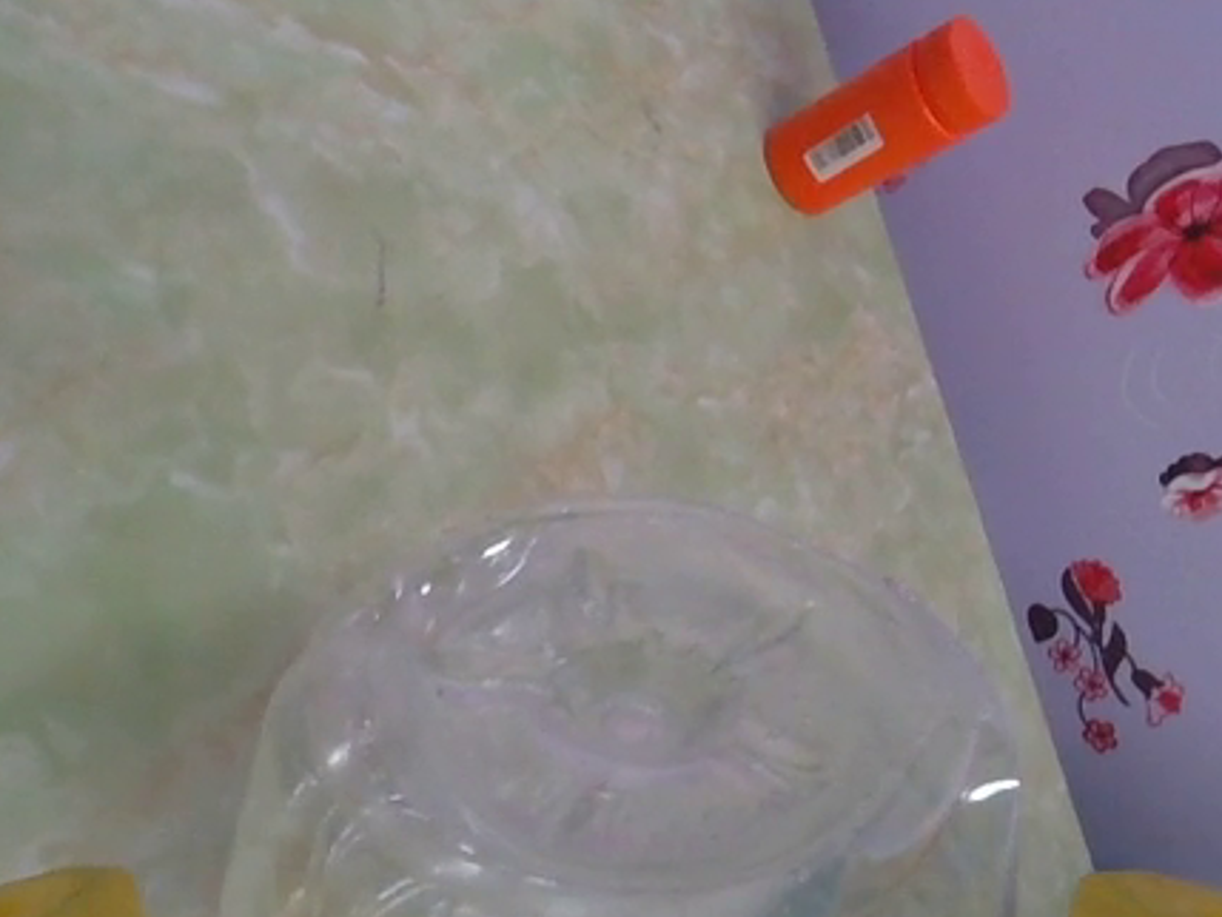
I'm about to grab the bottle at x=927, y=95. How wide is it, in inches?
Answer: 2.0 inches.
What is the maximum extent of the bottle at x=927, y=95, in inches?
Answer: 4.6 inches.
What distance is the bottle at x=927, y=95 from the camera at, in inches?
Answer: 19.9 inches.
